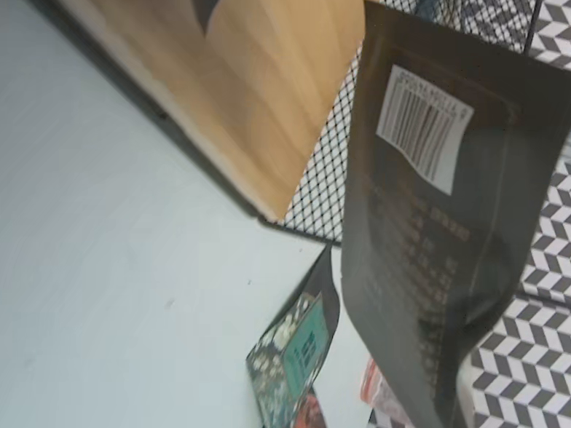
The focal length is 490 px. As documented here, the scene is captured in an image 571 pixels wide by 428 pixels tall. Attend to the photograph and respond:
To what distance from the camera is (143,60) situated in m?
0.13

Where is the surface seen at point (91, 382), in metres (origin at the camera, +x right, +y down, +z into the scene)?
(-0.055, 0.047, 0.179)

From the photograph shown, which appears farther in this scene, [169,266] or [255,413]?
[255,413]

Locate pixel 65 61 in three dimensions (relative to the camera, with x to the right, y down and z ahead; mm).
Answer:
(-49, -35, 132)

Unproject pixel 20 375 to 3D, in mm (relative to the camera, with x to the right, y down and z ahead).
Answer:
(-63, 37, 154)

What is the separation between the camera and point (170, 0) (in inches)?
5.20

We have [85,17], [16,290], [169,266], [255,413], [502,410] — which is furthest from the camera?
[502,410]

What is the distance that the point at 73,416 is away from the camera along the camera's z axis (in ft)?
0.58

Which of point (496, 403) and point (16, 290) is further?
point (496, 403)

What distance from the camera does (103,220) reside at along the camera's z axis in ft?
0.53

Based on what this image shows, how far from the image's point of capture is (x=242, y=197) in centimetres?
22.0

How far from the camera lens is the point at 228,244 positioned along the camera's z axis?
0.745ft

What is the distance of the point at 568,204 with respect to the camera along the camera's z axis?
0.67 meters

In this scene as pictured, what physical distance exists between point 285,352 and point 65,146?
19.6 cm

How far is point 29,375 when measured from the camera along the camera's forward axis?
156mm

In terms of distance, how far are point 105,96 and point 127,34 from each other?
0.078 ft

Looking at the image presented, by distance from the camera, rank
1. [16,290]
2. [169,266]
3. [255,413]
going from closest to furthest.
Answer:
[16,290] < [169,266] < [255,413]

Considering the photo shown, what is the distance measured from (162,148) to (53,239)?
3.9 cm

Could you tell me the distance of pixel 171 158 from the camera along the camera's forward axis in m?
0.18

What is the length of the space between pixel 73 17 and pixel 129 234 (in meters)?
0.07

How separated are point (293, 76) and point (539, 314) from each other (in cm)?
59.4

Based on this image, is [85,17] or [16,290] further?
[16,290]

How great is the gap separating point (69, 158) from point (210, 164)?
54 millimetres
